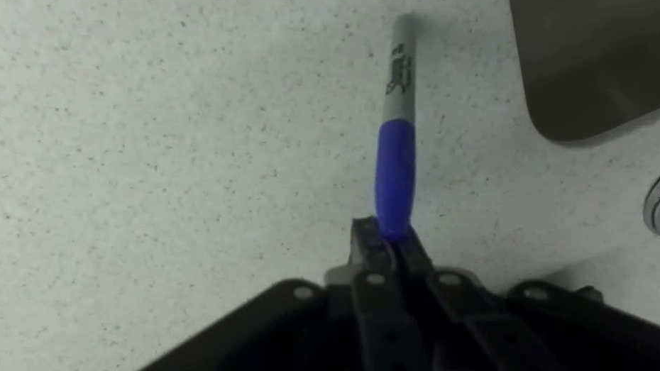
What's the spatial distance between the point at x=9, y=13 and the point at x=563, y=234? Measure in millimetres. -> ~334 millimetres
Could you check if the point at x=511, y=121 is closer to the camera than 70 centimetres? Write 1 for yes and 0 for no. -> 1
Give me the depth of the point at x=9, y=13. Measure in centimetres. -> ~21.1 centimetres
